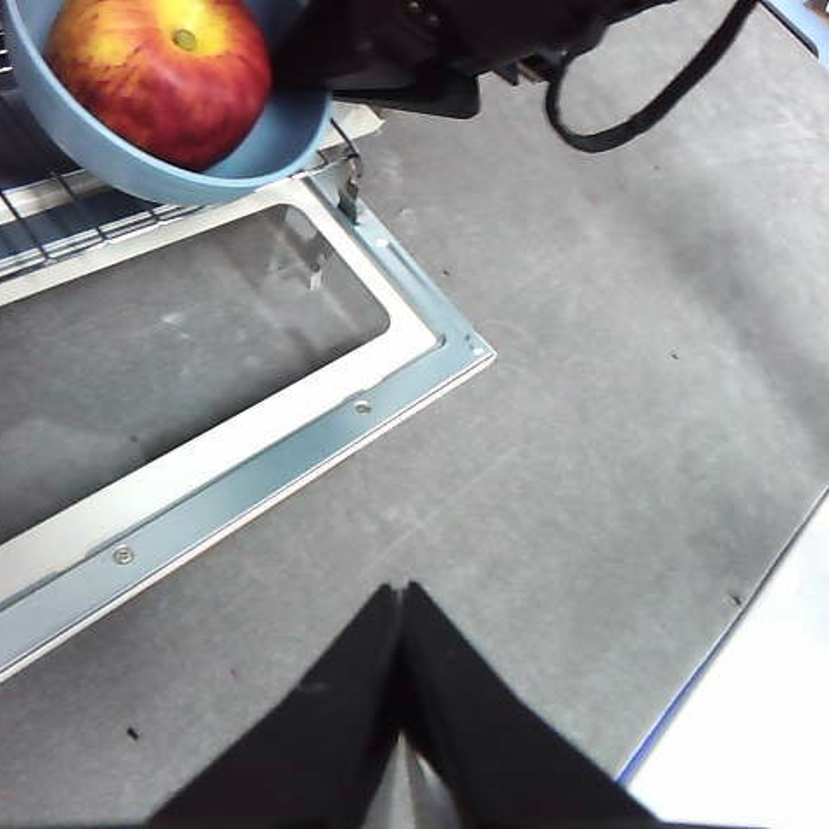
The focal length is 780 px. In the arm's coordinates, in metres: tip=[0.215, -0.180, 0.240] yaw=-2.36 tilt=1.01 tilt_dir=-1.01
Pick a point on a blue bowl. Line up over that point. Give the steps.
Blue bowl: at (220, 189)
Where the gripper would land: (217, 823)
Offset right in the image: about -0.042 m
Offset up in the image: about 0.184 m
Image right, in the arm's axes = (cos(yaw), sin(yaw)) = (cos(-2.36), sin(-2.36)) = (-0.710, -0.704)
Image up, in the arm's axes = (-sin(yaw), cos(yaw)) = (0.704, -0.710)
Move = offset right * image right + offset up * image up = -0.042 * (-0.710, -0.704) + 0.184 * (0.704, -0.710) = (0.159, -0.101) m
Target = tip + move = (0.215, -0.180) + (0.159, -0.101) = (0.374, -0.281) m
Distance to move = sqrt(0.159^2 + (-0.101)^2) = 0.188 m
Lined up to begin with (within 0.02 m)? 0.188 >= 0.02, so no
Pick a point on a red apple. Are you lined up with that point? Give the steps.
Red apple: at (164, 69)
Where the gripper would land: (217, 823)
Offset right in the image: about -0.066 m
Offset up in the image: about 0.205 m
Image right, in the arm's axes = (cos(yaw), sin(yaw)) = (cos(-2.36), sin(-2.36)) = (-0.710, -0.704)
Image up, in the arm's axes = (-sin(yaw), cos(yaw)) = (0.704, -0.710)
Move = offset right * image right + offset up * image up = -0.066 * (-0.710, -0.704) + 0.205 * (0.704, -0.710) = (0.191, -0.099) m
Target = tip + move = (0.215, -0.180) + (0.191, -0.099) = (0.406, -0.279) m
Distance to move = sqrt(0.191^2 + (-0.099)^2) = 0.215 m
Lined up (within 0.02 m)? 0.215 >= 0.02, so no
